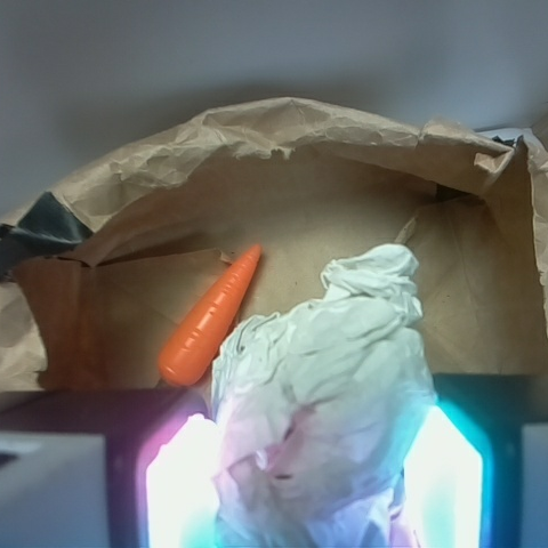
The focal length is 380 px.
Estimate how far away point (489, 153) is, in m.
0.144
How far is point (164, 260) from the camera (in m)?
0.248
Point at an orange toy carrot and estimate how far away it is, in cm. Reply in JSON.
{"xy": [188, 353], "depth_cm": 21.9}
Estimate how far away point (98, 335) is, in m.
0.240
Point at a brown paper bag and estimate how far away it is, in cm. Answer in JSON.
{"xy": [309, 179], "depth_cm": 23.4}
